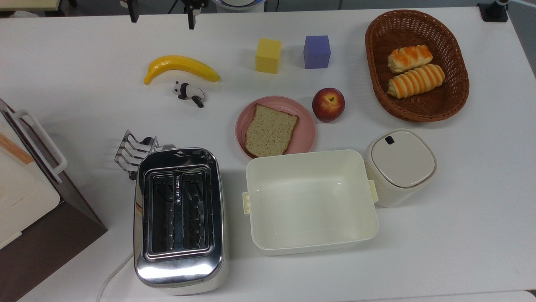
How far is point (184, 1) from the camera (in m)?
0.565
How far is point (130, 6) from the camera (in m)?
0.580
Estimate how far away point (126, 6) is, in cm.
58.6
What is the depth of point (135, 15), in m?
0.603
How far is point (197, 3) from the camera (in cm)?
57.2
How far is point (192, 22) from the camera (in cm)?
59.8
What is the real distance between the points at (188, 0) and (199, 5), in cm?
1.7
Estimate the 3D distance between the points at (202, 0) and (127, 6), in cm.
12.5
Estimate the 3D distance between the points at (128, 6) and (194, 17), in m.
0.101
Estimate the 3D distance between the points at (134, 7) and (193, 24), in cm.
9.5
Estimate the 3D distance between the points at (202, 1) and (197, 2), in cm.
1.3
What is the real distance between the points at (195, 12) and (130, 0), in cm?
10.0
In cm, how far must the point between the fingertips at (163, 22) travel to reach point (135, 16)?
4.4
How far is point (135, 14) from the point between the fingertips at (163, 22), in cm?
4.4
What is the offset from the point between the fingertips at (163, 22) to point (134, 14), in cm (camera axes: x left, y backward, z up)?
4.2, 1.4, 0.7
